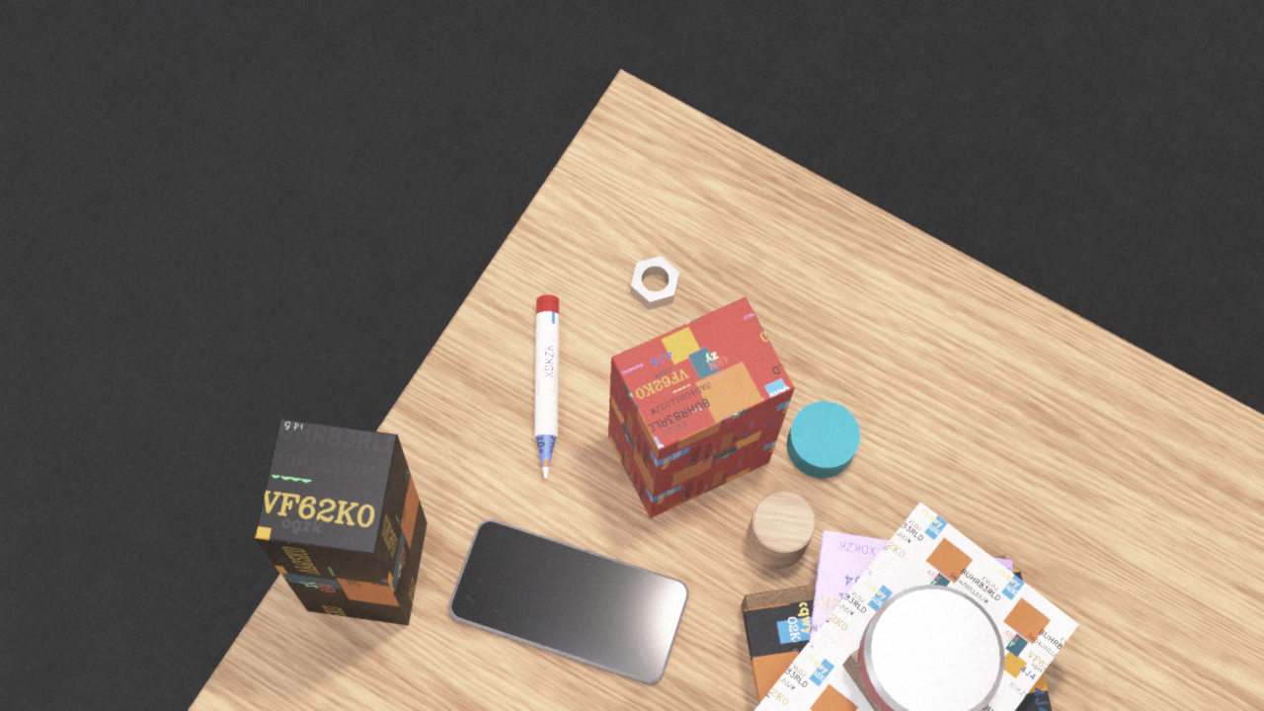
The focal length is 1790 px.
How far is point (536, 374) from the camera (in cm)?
128.2
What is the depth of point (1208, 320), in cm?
216.1
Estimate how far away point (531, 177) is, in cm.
220.4
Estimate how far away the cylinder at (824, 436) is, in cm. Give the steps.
True span ~ 5.4 cm
Opposite edges: (806, 473), (840, 405)
Span in the image = sqrt((840 - 806)**2 + (473 - 405)**2) = 76 px
Distance from the camera = focal length * true span / span in the image = 1790 * 5.4 / 76 = 127.2 cm
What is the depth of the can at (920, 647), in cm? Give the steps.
True span ~ 8.7 cm
Opposite edges: (859, 647), (1003, 647)
Span in the image = 1003 - 859 = 144 px
Distance from the camera = focal length * true span / span in the image = 1790 * 8.7 / 144 = 108.1 cm
